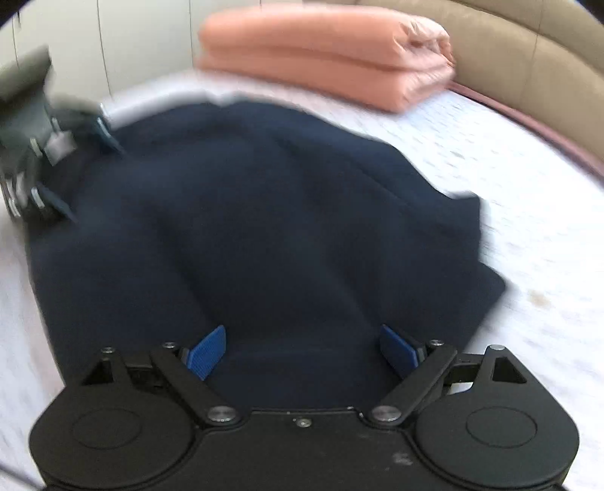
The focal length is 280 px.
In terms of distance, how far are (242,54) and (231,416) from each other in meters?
0.891

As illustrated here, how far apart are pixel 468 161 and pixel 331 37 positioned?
41.0 cm

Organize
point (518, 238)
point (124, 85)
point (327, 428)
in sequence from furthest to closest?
point (124, 85) → point (518, 238) → point (327, 428)

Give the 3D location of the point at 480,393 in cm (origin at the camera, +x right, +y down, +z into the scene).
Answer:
(4.5, 3.3, 5.7)

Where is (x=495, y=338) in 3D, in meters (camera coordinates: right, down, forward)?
(0.172, 0.068, 0.210)

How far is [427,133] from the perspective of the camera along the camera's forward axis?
511 millimetres

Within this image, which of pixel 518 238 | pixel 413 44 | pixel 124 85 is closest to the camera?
pixel 518 238

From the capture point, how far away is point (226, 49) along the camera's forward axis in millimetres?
648

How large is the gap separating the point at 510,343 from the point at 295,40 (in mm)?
740

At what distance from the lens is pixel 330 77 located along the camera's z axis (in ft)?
1.825

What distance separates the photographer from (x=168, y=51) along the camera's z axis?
3.313 feet

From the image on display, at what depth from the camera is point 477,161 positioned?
1.481 feet

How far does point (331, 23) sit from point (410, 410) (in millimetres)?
699

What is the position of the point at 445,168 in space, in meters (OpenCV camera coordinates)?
(0.232, -0.162, 0.412)

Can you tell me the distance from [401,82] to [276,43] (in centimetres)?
34.7

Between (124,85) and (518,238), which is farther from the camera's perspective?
(124,85)

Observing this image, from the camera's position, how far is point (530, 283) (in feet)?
0.841

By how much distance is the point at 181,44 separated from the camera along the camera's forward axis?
1.038m

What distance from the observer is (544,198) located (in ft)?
1.304

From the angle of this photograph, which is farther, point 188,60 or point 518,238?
point 188,60

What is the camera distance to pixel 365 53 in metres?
0.466

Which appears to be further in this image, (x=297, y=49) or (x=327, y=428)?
(x=297, y=49)

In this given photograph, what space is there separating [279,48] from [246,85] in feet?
0.510
